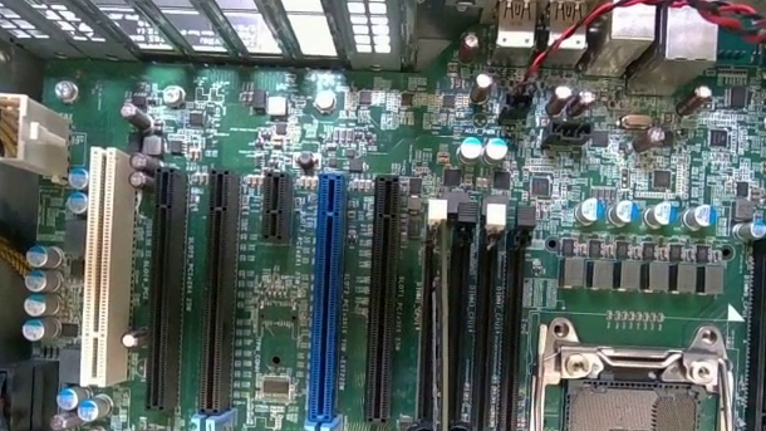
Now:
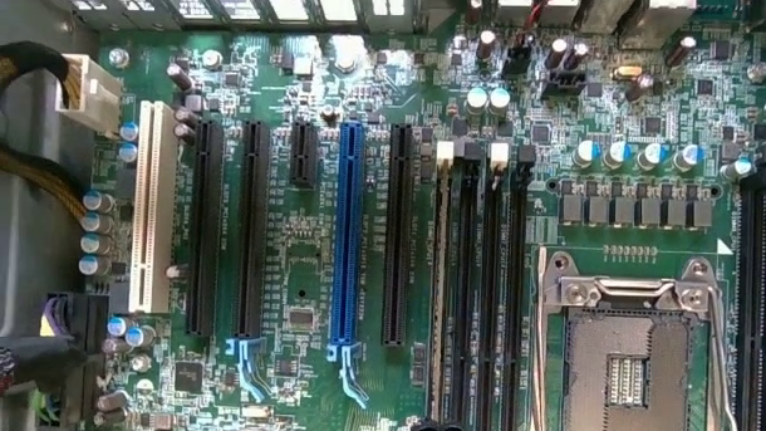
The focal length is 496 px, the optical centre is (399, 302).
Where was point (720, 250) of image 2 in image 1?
[730, 317]
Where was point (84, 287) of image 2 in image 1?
[31, 351]
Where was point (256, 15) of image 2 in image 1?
[224, 47]
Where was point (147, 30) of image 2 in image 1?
[100, 60]
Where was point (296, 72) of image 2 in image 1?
[270, 112]
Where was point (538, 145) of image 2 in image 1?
[537, 199]
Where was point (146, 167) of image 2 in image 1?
[97, 222]
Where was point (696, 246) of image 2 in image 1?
[705, 313]
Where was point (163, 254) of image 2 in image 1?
[119, 321]
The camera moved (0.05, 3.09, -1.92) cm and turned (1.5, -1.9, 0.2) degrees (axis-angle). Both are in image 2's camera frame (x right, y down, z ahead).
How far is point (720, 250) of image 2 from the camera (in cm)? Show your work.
In image 1: (730, 317)
Lens distortion: small
Corrected for the turn = (730, 317) rotated by (-1.5, 1.9, -0.2) degrees = (755, 329)
Parallax in y = 329 - 250 = 79 px
Pixels from centre = 329 - 302 = 27 px
Depth = (focal length × move down - pixels from centre × move ahead) / parallax = (496 × 3.09 - 27 × (-1.92)) / 79 = (1532.64 - (-51.84)) / 79 = 1584.48 / 79 = 20.1 cm
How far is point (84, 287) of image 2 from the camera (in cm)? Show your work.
In image 1: (31, 351)
Lens distortion: small
Corrected for the turn = (31, 351) rotated by (-1.5, 1.9, -0.2) degrees = (55, 364)
Parallax in y = 364 - 287 = 77 px
Pixels from centre = 364 - 302 = 62 px
Depth = (focal length × move down - pixels from centre × move ahead) / parallax = (496 × 3.09 - 62 × (-1.92)) / 77 = (1532.64 - (-119.04)) / 77 = 1651.68 / 77 = 21.5 cm
